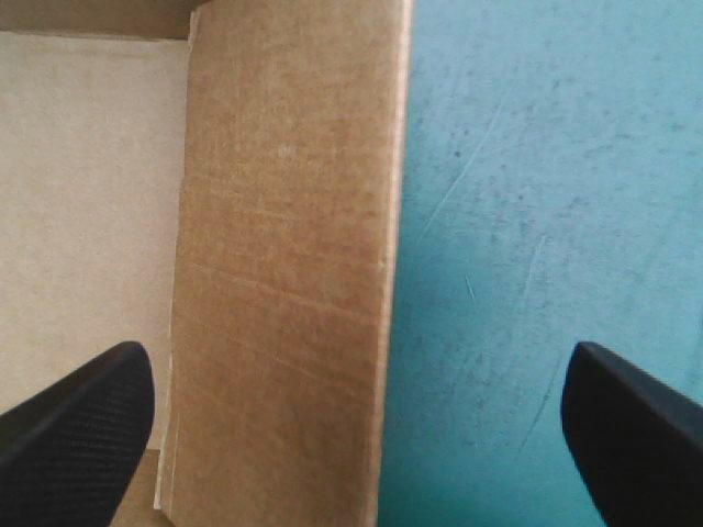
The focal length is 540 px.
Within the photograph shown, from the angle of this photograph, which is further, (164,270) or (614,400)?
(164,270)

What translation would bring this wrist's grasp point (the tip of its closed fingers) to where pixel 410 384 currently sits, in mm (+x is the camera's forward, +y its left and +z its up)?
(107, -24, -30)

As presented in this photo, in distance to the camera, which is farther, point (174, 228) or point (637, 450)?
point (174, 228)

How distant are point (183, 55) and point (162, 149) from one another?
0.04m

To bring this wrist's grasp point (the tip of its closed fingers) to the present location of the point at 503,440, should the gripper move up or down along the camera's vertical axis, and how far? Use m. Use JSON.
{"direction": "down", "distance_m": 0.052}

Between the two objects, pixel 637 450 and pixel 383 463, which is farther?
pixel 383 463

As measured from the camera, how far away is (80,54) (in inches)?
9.13

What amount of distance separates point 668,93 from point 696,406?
0.17 m

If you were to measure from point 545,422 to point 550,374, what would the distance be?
2.0 cm

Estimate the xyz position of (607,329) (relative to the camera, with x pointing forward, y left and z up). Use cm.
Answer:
(22.3, -10.5, -3.8)

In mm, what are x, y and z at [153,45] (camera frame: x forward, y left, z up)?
(230, 83, 81)

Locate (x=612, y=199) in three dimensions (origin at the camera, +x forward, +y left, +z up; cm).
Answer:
(22.1, -10.6, 1.6)

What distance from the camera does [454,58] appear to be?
22.5 centimetres

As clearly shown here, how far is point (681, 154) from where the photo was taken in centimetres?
21.9

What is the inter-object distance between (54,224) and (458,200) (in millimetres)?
173

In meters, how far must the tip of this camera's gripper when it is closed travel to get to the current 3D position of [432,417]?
0.12

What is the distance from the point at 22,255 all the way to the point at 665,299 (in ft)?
0.88

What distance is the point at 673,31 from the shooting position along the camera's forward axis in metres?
0.22

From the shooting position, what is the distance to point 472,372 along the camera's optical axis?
227mm

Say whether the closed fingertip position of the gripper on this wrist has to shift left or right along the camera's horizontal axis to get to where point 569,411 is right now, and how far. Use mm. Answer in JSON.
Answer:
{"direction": "right", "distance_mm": 46}

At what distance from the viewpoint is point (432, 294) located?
0.23 metres

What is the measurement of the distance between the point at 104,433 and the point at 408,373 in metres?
0.15

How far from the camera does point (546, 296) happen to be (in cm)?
22.4

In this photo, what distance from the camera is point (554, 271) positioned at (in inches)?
8.81

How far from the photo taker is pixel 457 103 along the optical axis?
0.23m
